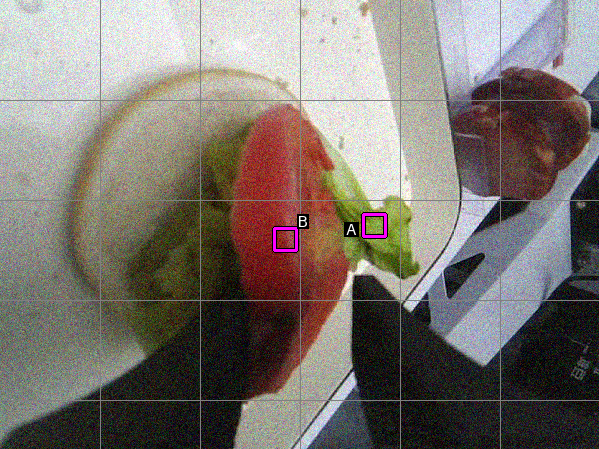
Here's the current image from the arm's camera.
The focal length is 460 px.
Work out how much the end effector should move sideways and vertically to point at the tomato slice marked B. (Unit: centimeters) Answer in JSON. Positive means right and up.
{"right_cm": -0.4, "up_cm": 2.7}

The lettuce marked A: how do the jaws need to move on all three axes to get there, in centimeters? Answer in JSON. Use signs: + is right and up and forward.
{"right_cm": 2.5, "up_cm": 0.4, "forward_cm": 4.3}

